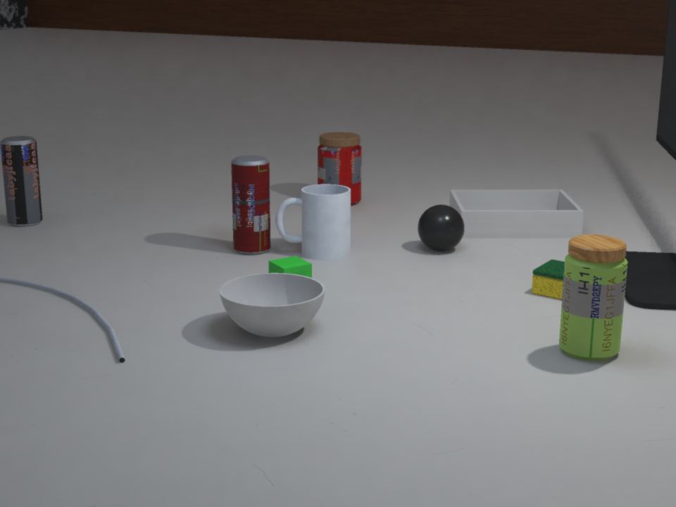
Input: Work out how far the jar at 341,162 is from the camera's viewpoint. In feet, please.
Output: 5.6 feet
Input: Work out how far the point at 657,9 is from the camera's viewpoint. In feet, please.
Output: 13.5 feet
Input: Work out how far the tray at 517,220 is from the camera's viewpoint. In feet, please.
Output: 5.0 feet
Input: Work out how far the point at 630,301 is from the camera's viewpoint. In feet, please.
Output: 4.1 feet
Input: Work out how far the mug at 321,222 is from the camera's viewpoint. In feet, please.
Output: 4.6 feet
